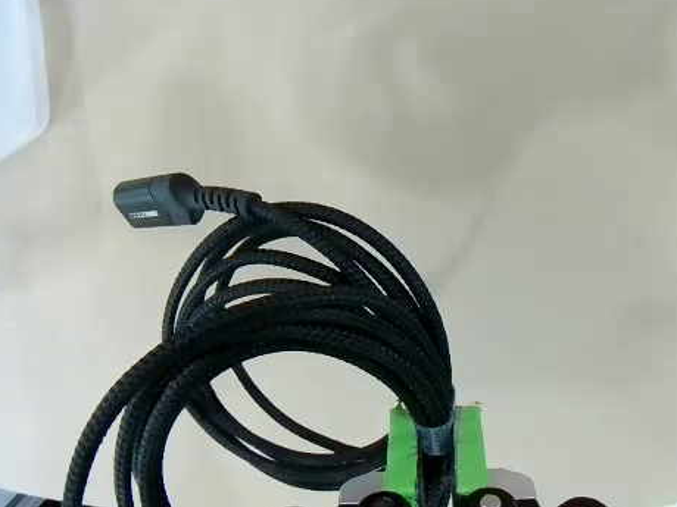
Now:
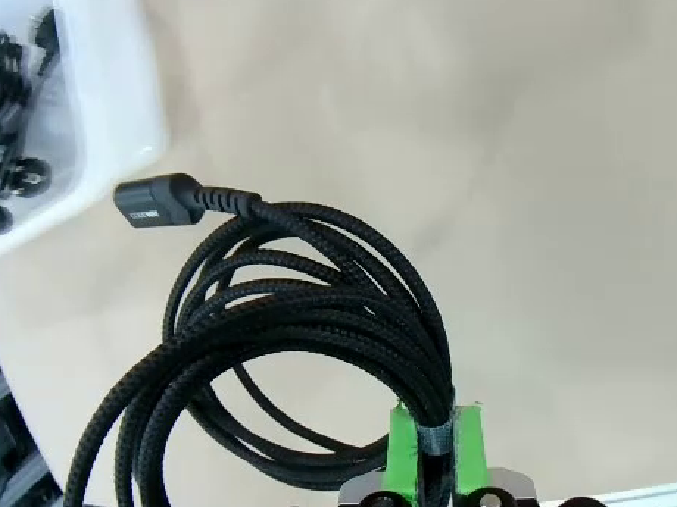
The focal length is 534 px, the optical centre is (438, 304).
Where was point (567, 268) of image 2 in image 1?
[457, 263]
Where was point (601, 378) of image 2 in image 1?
[499, 392]
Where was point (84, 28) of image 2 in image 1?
out of view
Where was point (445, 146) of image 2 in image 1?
[319, 118]
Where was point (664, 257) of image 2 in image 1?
[576, 256]
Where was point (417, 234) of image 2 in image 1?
hidden
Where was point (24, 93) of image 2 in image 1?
out of view
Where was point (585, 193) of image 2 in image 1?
[479, 176]
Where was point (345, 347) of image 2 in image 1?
on the gripper
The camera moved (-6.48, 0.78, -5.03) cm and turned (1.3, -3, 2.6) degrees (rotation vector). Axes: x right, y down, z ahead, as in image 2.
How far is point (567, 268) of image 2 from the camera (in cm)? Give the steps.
Match in image 1: (457, 263)
Lens distortion: small
With the camera's turn undone = (457, 263) rotated by (-1.3, 3, -2.6) degrees = (483, 274)
Disparity in x = 483 - 567 = -84 px
Pixels from centre = 483 - 438 = 45 px
Depth = (focal length * move right - pixels from centre * move ahead) / disparity = (534 * (-6.48) - 45 * (-5.03)) / (-84) = (-3460.32 - (-226.35)) / (-84) = -3233.97 / (-84) = 38.5 cm
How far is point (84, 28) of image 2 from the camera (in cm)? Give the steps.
Match in image 1: out of view, so can't triangulate
Depth by eye: about 25.5 cm
